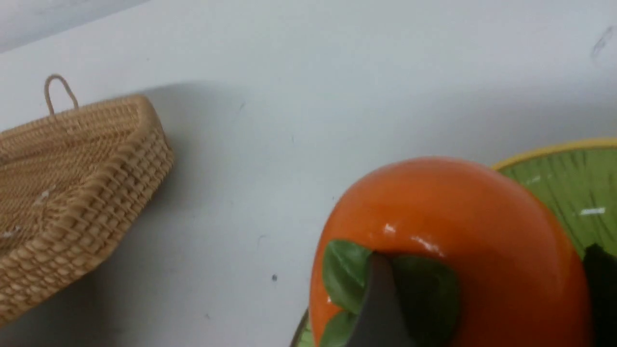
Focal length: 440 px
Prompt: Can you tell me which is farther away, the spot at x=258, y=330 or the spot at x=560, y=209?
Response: the spot at x=258, y=330

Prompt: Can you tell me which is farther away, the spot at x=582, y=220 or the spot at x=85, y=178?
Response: the spot at x=85, y=178

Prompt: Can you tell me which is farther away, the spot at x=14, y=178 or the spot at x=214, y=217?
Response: the spot at x=14, y=178

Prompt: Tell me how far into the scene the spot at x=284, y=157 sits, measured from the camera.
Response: 269 mm

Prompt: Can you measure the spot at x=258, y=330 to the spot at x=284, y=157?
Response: 102 mm

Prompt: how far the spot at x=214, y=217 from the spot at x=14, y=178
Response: 188 mm

